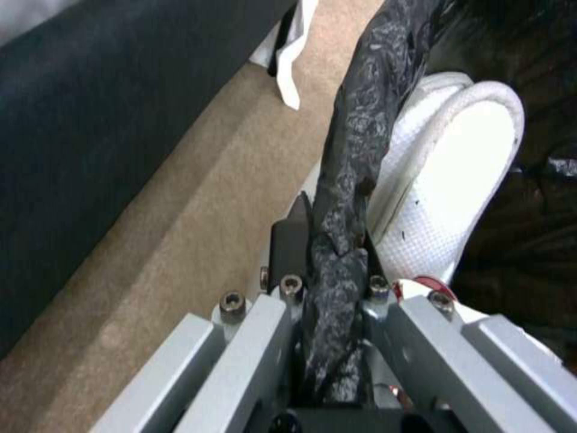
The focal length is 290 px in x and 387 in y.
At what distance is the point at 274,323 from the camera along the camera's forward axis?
8.3 cm

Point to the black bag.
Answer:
(354, 150)

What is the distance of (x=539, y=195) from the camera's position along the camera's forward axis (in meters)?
0.206

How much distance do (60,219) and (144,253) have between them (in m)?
0.269

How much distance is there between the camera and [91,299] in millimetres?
394

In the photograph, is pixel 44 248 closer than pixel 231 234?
Yes

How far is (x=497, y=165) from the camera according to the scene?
0.581ft

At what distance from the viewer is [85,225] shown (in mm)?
213

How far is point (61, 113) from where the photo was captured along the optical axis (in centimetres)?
15.2

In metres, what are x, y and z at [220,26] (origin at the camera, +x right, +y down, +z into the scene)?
(-0.064, -0.136, 0.284)

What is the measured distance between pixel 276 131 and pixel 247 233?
203 mm

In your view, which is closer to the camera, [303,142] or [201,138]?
[201,138]

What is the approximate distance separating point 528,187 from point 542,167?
0.016 meters

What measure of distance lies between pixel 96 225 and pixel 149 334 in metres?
0.216

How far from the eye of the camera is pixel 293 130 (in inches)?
25.74

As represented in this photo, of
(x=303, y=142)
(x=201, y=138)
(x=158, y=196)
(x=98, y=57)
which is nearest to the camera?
(x=98, y=57)

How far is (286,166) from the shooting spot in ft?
1.997

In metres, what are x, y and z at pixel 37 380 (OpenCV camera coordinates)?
(-0.294, 0.147, 0.344)
